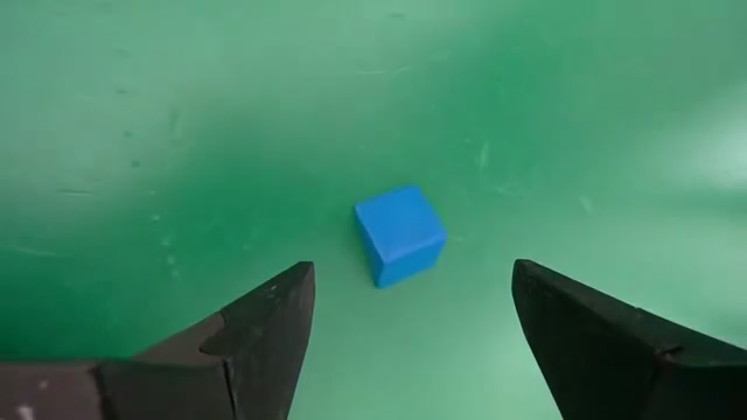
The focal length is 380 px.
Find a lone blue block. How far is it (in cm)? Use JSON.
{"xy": [398, 235], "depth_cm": 15.2}
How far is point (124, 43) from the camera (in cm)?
12.2
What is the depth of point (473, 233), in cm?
18.7
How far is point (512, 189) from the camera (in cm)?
19.2
